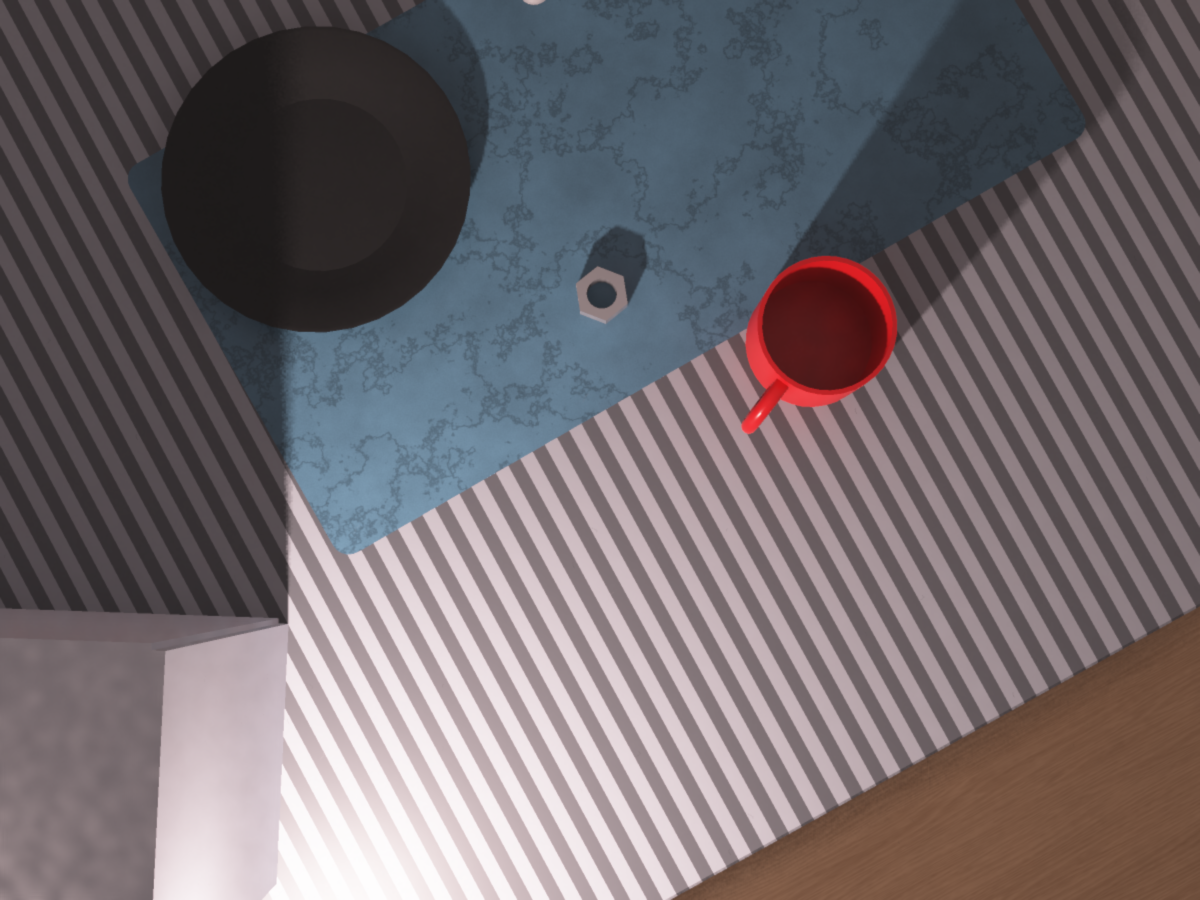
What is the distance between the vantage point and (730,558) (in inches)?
48.64

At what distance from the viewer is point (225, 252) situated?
48.59 inches

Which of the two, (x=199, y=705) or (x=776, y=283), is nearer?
(x=199, y=705)

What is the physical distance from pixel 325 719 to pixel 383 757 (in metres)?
0.05

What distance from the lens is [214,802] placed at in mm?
1009

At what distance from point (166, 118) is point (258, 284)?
0.439ft

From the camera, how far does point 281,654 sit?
1209mm

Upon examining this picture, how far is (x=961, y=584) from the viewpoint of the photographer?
1.24 m

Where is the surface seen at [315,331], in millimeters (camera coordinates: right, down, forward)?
(-188, -78, 1220)

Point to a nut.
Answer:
[605, 278]

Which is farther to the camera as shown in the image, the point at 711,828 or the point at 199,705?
the point at 711,828

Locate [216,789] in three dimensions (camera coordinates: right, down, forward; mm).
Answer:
(-211, 187, 1013)

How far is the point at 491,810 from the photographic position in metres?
1.23

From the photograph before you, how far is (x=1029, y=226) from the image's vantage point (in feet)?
4.10

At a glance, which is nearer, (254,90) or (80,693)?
(80,693)

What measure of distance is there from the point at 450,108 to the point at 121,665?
0.50 m

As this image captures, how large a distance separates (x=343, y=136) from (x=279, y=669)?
360mm

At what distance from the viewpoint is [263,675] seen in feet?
3.76
